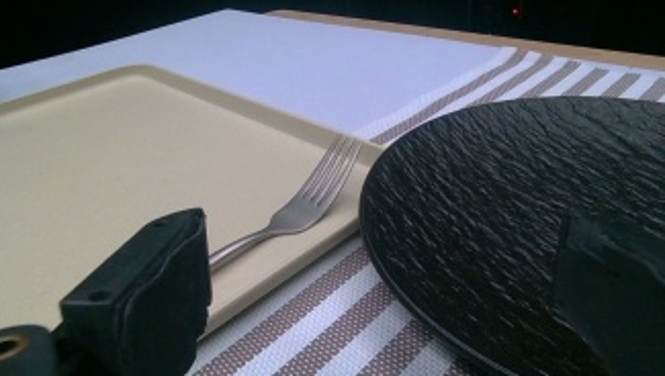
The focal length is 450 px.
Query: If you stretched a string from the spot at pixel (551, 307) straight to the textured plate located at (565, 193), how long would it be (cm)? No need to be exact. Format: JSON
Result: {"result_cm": 8}
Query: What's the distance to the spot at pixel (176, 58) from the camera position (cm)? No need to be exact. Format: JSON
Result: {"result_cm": 53}
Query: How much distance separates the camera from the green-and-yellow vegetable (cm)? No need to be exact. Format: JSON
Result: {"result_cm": null}
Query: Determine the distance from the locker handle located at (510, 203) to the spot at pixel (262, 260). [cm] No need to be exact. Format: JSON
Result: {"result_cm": null}
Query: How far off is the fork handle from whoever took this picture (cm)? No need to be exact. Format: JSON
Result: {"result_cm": 23}
